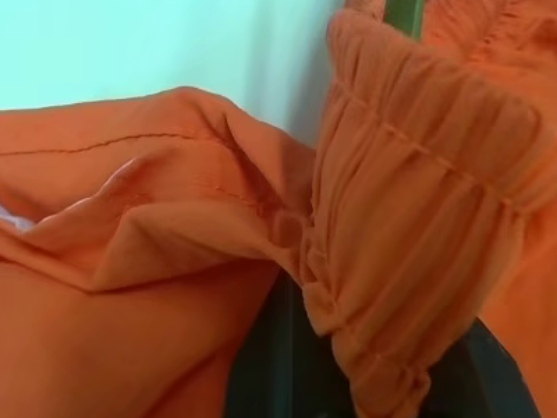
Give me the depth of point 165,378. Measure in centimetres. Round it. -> I'd say 8 centimetres.
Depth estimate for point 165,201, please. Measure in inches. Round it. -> 4 inches from the camera.
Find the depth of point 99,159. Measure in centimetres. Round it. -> About 10 centimetres from the camera.
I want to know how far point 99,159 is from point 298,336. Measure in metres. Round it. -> Just about 0.05 metres.
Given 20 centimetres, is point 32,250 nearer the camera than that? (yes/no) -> Yes.
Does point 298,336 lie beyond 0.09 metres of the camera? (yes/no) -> No.
